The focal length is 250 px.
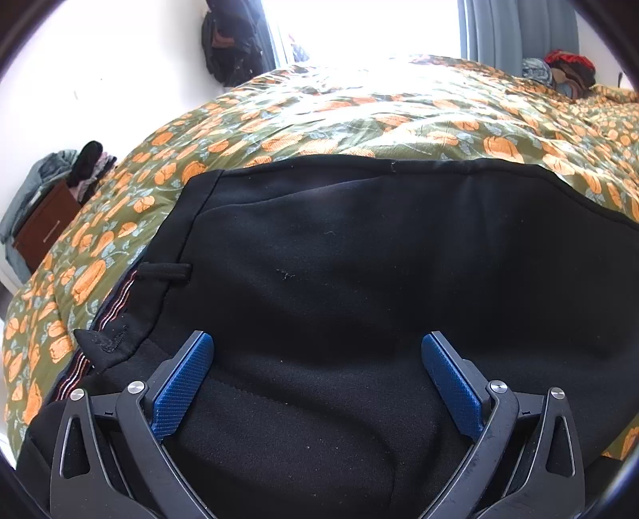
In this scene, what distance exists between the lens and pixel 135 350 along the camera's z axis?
110 mm

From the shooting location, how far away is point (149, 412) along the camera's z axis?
0.06 m

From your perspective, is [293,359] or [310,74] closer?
[293,359]

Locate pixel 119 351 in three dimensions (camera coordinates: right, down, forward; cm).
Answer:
(-12.0, 5.4, 10.7)

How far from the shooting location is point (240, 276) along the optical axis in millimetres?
121

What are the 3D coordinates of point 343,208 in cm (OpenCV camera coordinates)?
(1.6, -3.3, 14.2)

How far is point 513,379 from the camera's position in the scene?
76 mm

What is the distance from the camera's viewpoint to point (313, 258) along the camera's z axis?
0.12 m

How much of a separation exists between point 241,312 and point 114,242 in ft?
0.63

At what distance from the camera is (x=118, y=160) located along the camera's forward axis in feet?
3.71

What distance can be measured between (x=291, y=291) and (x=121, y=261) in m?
0.17

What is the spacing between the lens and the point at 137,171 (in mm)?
338

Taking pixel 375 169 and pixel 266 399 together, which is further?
pixel 375 169

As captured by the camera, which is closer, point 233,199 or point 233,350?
point 233,350

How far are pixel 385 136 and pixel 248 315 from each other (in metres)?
0.20

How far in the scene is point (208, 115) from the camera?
18.14 inches
